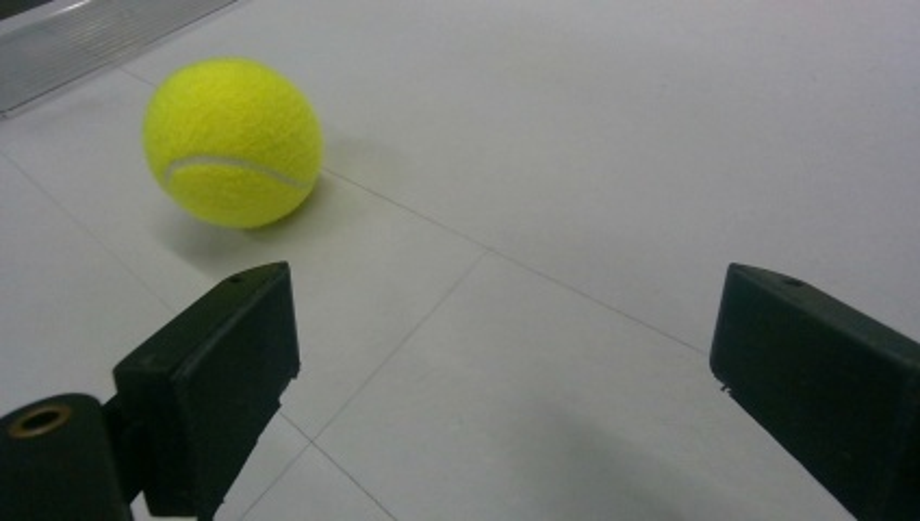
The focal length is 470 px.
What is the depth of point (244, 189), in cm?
17.4
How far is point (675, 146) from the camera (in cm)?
21.2
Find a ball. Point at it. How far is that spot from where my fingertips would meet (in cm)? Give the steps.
Where the fingertips would meet: pixel (496, 287), depth ≈ 11.2 cm
Ball: pixel (233, 142), depth ≈ 16.6 cm
Ahead = object depth − fingertip depth = 16.6 − 11.2 = 5.4 cm
Right of the fingertips ≈ -8.8 cm
Down from the fingertips ≈ -4.8 cm
Straight-line distance = √(ahead² + right² + down²) = √(5.4² + (-8.8)² + (-4.8)²) = 11.4 cm
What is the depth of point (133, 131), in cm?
27.6
